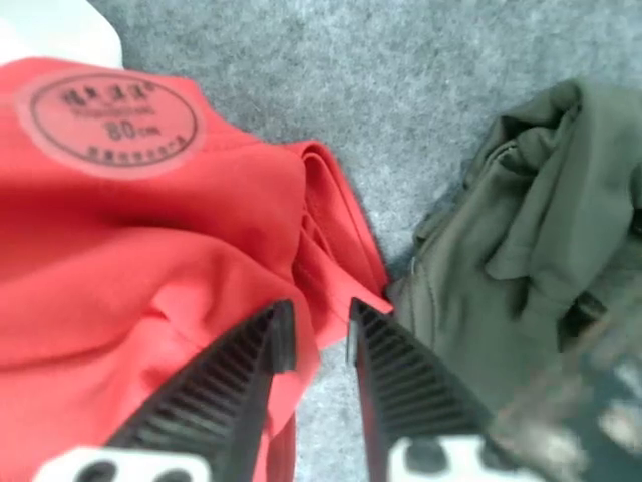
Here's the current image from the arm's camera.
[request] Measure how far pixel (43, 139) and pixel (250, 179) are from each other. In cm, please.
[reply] about 4.6 centimeters
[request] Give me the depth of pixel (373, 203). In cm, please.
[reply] about 17.3 centimeters
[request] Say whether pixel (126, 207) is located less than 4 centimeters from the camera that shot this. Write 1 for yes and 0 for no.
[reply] 0
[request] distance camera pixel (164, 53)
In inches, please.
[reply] about 6.0 inches
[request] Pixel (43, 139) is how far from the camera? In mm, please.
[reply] about 79 millimeters
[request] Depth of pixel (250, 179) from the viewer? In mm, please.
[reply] about 113 millimeters
